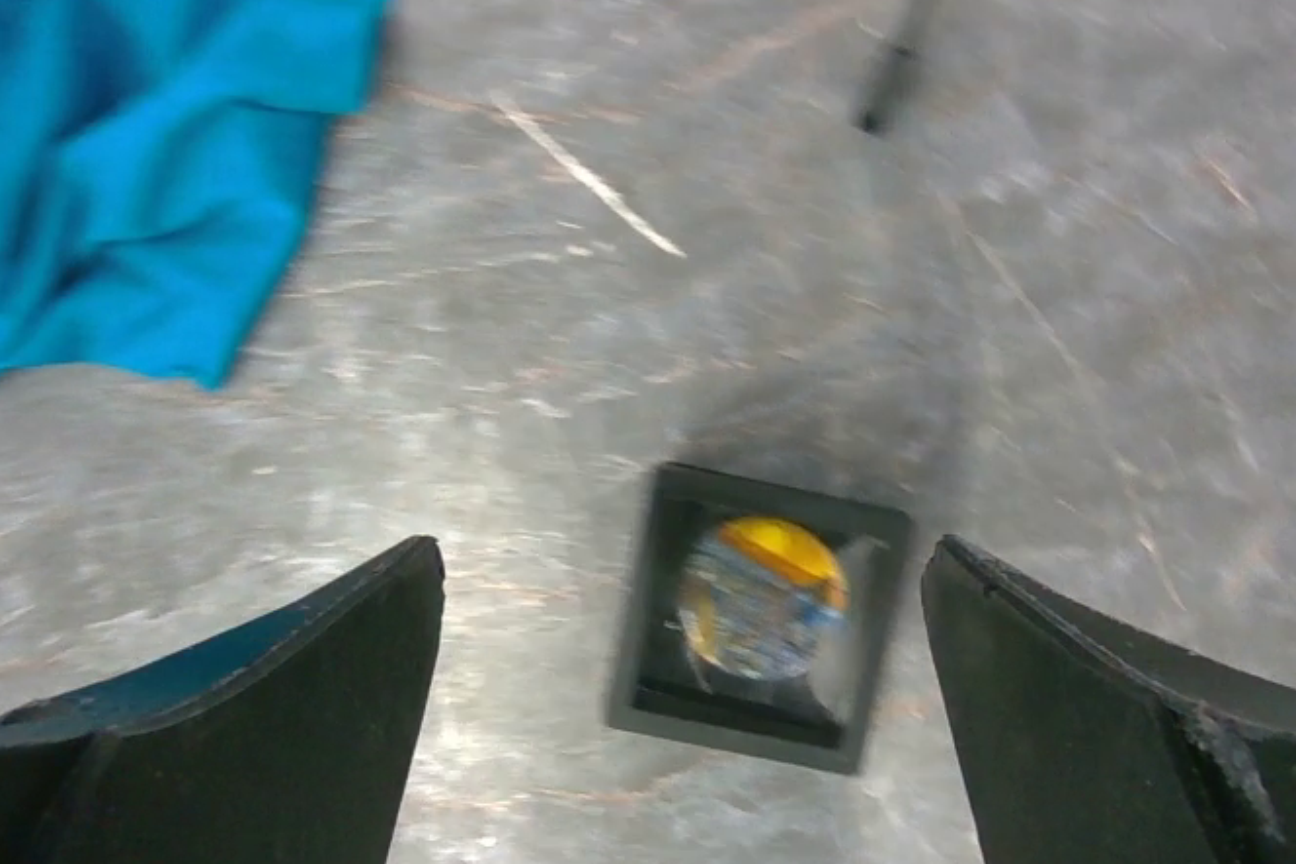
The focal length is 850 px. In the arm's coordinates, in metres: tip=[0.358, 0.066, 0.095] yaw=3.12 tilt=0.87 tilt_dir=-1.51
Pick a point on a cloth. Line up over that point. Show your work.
Cloth: at (100, 117)
Going straight down, the gripper lands at: (711, 514)
Gap right in the image ~ -0.164 m
Gap up in the image ~ 0.105 m
Image right, in the arm's axes = (cos(yaw), sin(yaw)) = (cos(3.12), sin(3.12)) = (-1.000, 0.022)
Image up, in the arm's axes = (-sin(yaw), cos(yaw)) = (-0.022, -1.000)
Move = gap right * image right + gap up * image up = -0.164 * (-1.000, 0.022) + 0.105 * (-0.022, -1.000) = (0.162, -0.109) m
Goal = tip + move = (0.358, 0.066) + (0.162, -0.109) = (0.520, -0.043) m
Length of the move = sqrt(0.162**2 + (-0.109)**2) = 0.195 m
Lined up to begin with (within 0.02 m)? 0.195 >= 0.02, so no
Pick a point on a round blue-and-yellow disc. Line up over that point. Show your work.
Round blue-and-yellow disc: at (760, 591)
Going straight down, the gripper lands at: (711, 514)
Gap right in the image ~ 0.012 m
Gap up in the image ~ -0.021 m
Image right, in the arm's axes = (cos(yaw), sin(yaw)) = (cos(3.12), sin(3.12)) = (-1.000, 0.022)
Image up, in the arm's axes = (-sin(yaw), cos(yaw)) = (-0.022, -1.000)
Move = gap right * image right + gap up * image up = 0.012 * (-1.000, 0.022) + (-0.021) * (-0.022, -1.000) = (-0.012, 0.021) m
Goal = tip + move = (0.358, 0.066) + (-0.012, 0.021) = (0.346, 0.087) m
Length of the move = sqrt((-0.012)**2 + 0.021**2) = 0.024 m
Lined up to begin with (within 0.02 m)? 0.024 >= 0.02, so no
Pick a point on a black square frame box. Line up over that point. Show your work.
Black square frame box: at (795, 718)
Going straight down, the gripper lands at: (711, 514)
Gap right in the image ~ 0.022 m
Gap up in the image ~ -0.058 m
Image right, in the arm's axes = (cos(yaw), sin(yaw)) = (cos(3.12), sin(3.12)) = (-1.000, 0.022)
Image up, in the arm's axes = (-sin(yaw), cos(yaw)) = (-0.022, -1.000)
Move = gap right * image right + gap up * image up = 0.022 * (-1.000, 0.022) + (-0.058) * (-0.022, -1.000) = (-0.021, 0.058) m
Goal = tip + move = (0.358, 0.066) + (-0.021, 0.058) = (0.337, 0.124) m
Length of the move = sqrt((-0.021)**2 + 0.058**2) = 0.062 m
Lined up to begin with (within 0.02 m)? 0.062 >= 0.02, so no
